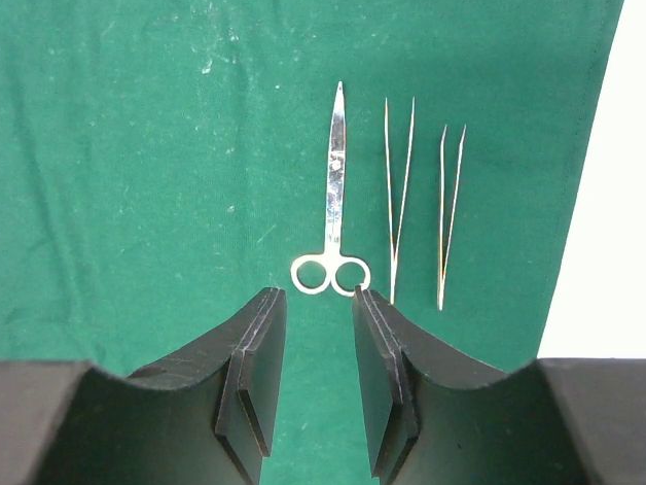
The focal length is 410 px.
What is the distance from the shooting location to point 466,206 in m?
0.254

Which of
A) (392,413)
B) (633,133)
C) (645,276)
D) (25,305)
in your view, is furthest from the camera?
(25,305)

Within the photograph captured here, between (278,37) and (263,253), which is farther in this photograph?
(263,253)

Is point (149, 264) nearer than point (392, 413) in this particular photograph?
No

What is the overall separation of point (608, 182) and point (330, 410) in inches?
9.57

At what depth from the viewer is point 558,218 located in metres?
0.251

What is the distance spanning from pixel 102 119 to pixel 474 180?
0.238 metres

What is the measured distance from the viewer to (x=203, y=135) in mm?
254

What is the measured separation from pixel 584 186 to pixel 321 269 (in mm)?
170

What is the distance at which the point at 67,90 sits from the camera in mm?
251

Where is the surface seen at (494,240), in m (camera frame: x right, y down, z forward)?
(0.109, -0.001, 0.258)

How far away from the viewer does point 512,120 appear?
9.26 inches

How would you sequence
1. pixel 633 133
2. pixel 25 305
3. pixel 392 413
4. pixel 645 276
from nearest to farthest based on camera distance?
1. pixel 392 413
2. pixel 633 133
3. pixel 645 276
4. pixel 25 305

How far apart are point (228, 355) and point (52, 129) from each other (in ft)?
0.839

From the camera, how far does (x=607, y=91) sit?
0.226 metres

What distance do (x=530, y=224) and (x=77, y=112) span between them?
296mm

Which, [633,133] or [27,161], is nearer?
[633,133]

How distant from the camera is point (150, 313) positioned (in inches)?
11.70

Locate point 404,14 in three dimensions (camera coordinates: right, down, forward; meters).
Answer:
(0.045, -0.126, 0.223)

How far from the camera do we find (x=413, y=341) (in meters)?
0.091

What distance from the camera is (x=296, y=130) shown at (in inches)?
9.76

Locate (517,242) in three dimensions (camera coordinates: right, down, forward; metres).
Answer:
(0.124, 0.000, 0.258)

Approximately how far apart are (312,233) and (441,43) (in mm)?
135
